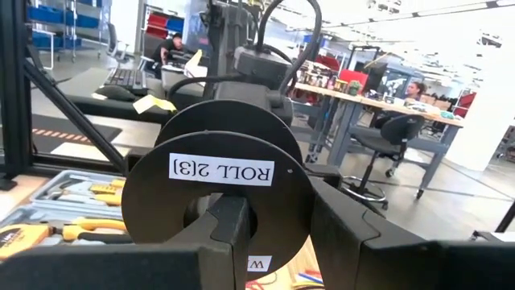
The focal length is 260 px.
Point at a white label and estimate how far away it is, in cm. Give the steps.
Position in the image: (191, 167)
Opposite edges: (169, 166), (273, 174)
Apparent span = √((273 - 169)² + (174 - 166)²) = 104 px
Physical span ≈ 3.4 cm
Depth = focal length · physical span / apparent span = 260 · 3.4 / 104 = 8.5 cm
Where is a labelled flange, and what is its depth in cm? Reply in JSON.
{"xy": [158, 196], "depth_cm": 8.8}
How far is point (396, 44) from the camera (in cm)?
462.5
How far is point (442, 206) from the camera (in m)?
3.075
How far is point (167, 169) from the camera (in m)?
0.085
